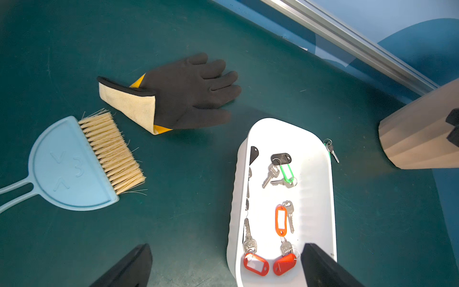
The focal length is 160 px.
<question>Which side edge of the image is the white storage box at (x=311, y=195) close to, left or right?</question>
<answer>right</answer>
<question>Measuring sideways from the white storage box at (x=311, y=195), which edge of the frame, right or left, could a ruler reach in the shortest distance?</question>
<answer>right</answer>
